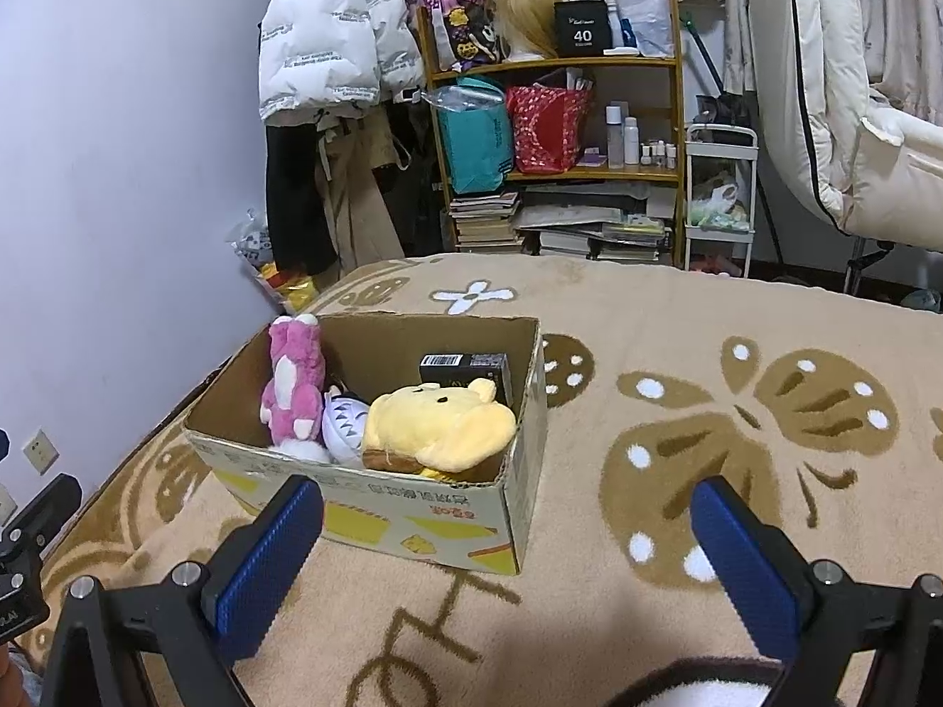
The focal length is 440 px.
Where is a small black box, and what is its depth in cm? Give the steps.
Location: (462, 369)
Opposite edges: (421, 380), (511, 380)
Apparent size = 511 − 421 = 90 px
Real size ≈ 6.7 cm
Depth = focal length × real size / apparent size = 440 × 6.7 / 90 = 32.8 cm
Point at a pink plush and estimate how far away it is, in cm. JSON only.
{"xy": [293, 379], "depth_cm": 31.3}
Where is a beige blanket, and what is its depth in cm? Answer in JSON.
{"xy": [793, 322], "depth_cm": 45.1}
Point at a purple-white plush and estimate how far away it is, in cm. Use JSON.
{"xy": [345, 425], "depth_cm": 29.1}
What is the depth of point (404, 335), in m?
0.33
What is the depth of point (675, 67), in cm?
86.7
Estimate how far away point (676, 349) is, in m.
0.43
